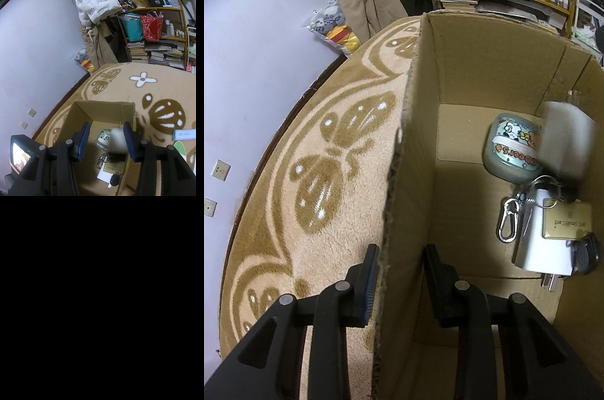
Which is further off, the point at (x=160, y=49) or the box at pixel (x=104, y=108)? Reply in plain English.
The point at (x=160, y=49) lies farther out.

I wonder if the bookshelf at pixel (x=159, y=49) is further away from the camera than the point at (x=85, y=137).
Yes

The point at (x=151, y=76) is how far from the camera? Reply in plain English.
That's 32.0 cm.

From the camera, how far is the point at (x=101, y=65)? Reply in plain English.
It's about 110.7 cm away.

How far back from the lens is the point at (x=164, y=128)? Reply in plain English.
The camera is 18.5 cm from the point at (x=164, y=128).

